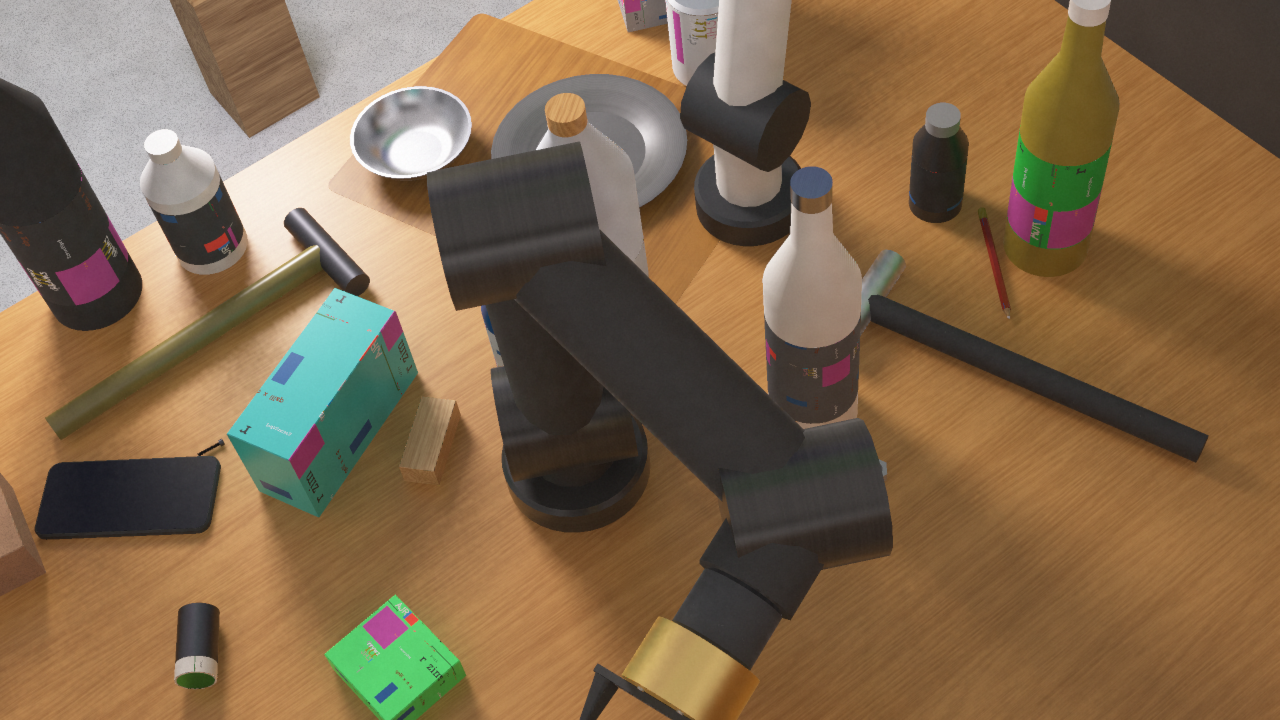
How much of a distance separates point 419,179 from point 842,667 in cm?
63.3

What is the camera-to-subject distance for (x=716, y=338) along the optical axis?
1447 millimetres

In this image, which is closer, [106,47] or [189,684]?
[189,684]

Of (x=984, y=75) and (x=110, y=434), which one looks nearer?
(x=110, y=434)

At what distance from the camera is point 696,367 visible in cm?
104.4

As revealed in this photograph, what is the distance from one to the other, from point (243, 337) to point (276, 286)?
56 millimetres

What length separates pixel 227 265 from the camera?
5.060 feet

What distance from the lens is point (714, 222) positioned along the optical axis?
1.488 metres

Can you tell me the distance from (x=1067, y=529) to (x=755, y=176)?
412mm

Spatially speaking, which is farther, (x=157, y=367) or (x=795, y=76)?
(x=795, y=76)

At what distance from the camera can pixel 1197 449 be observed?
131.3cm

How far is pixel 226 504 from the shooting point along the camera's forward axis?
1395 mm

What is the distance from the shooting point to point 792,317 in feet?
4.014

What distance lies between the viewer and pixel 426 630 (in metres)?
1.276

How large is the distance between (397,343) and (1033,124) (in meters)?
0.565

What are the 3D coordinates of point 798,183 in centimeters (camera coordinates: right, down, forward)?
(11.3, -12.5, 114.8)

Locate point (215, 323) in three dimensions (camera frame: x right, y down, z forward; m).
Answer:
(-0.388, -0.033, 1.479)

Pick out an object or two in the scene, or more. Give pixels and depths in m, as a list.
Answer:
- bottle (938, 165): 1.432 m
- bowl (411, 133): 1.617 m
